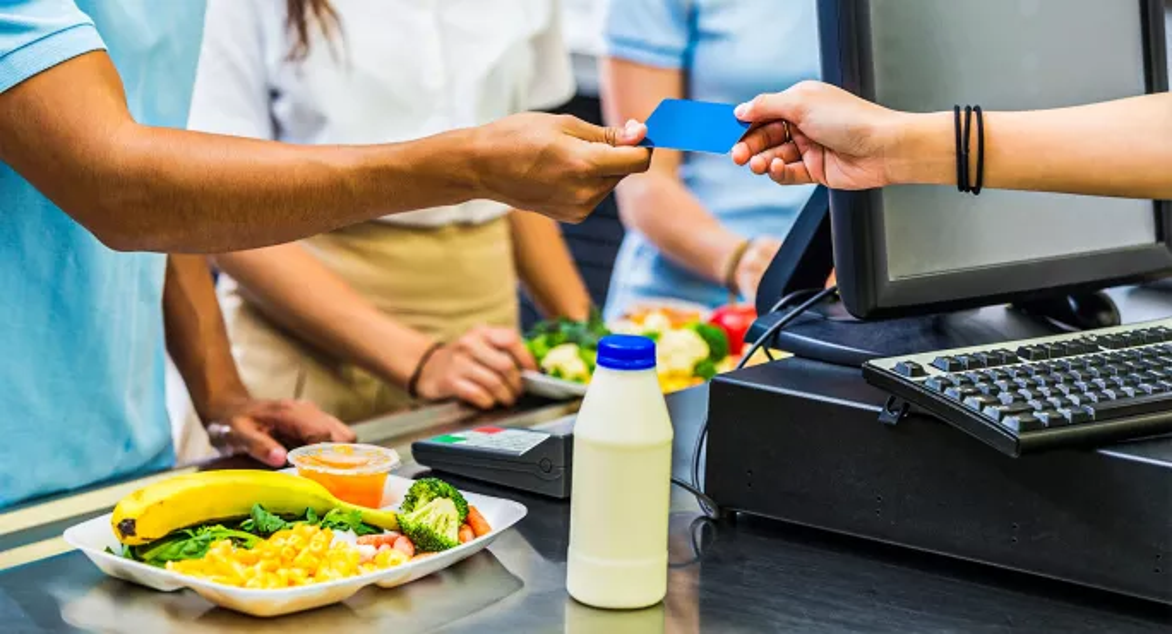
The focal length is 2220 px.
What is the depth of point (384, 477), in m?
1.56
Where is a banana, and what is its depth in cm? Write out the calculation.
Pixel: (223, 502)
Endpoints: (113, 513), (391, 513)
Size in pixels = 391 - 113 = 278 px
True size ≈ 17.9 cm
Distance from the camera = focal length × true size / size in pixels = 2220 × 17.9 / 278 = 142.9 cm
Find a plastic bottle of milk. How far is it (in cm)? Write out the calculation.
Pixel: (621, 482)
Endpoints: (614, 605), (624, 334)
Size in pixels = √((624 - 614)² + (605 - 334)²) = 271 px
True size ≈ 16.8 cm
Distance from the camera = focal length × true size / size in pixels = 2220 × 16.8 / 271 = 137.6 cm
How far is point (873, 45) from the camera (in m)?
1.54
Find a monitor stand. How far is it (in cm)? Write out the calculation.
Pixel: (908, 331)
Endpoints: (758, 290), (1118, 324)
Size in pixels = √((1118 - 758)² + (324 - 290)²) = 362 px
True size ≈ 27.8 cm
Distance from the camera = focal length × true size / size in pixels = 2220 × 27.8 / 362 = 170.5 cm
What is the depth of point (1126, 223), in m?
1.75
